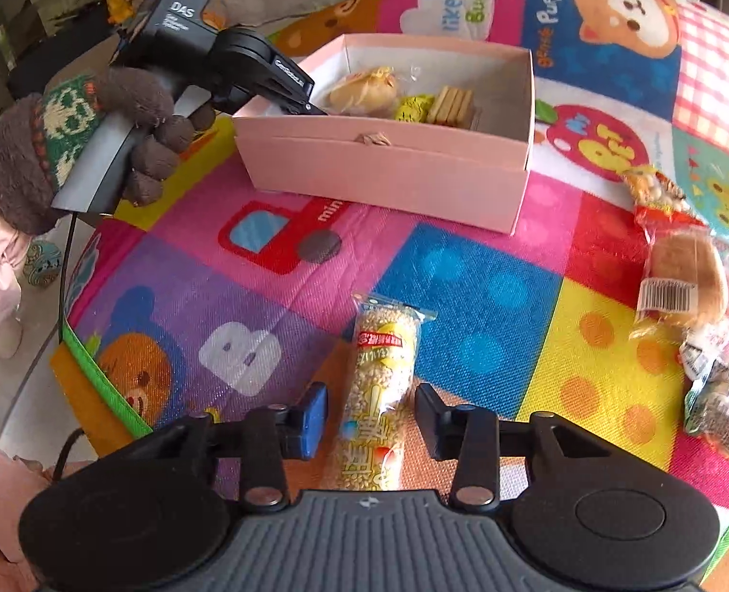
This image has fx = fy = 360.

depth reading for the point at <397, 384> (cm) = 13
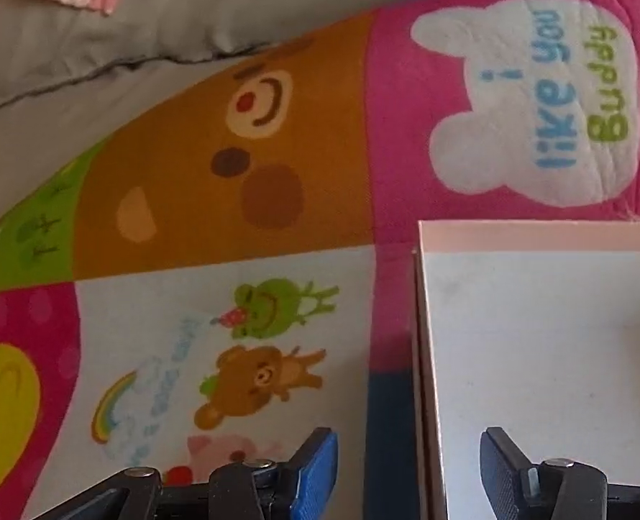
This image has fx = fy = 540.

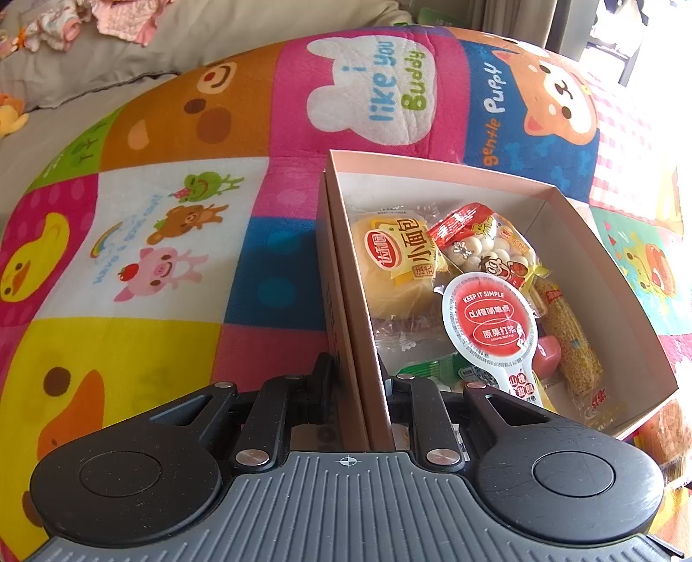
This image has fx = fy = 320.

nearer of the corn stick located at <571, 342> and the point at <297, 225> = corn stick located at <571, 342>
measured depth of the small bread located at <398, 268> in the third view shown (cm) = 18
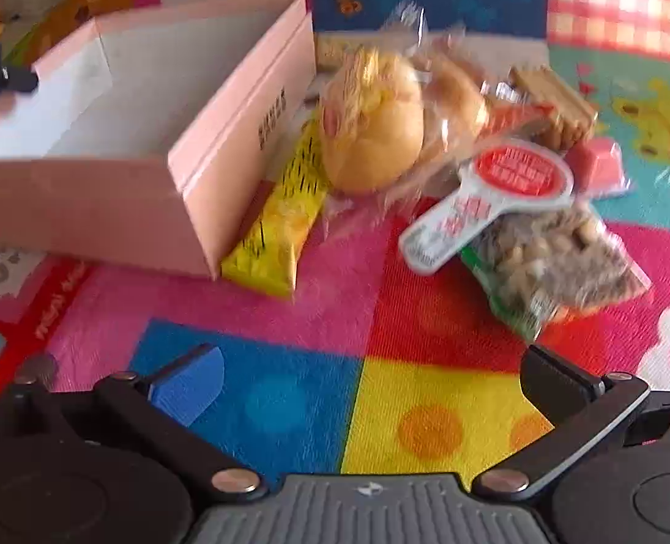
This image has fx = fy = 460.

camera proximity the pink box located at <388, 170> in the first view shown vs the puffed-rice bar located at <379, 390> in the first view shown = puffed-rice bar
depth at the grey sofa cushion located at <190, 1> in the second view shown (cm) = 84
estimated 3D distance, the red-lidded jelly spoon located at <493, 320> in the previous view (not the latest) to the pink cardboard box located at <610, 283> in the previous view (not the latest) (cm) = 10
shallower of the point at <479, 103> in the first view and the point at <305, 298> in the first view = point at <305, 298> in the first view
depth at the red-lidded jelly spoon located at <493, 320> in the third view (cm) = 16
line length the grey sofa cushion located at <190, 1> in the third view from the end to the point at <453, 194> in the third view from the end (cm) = 74
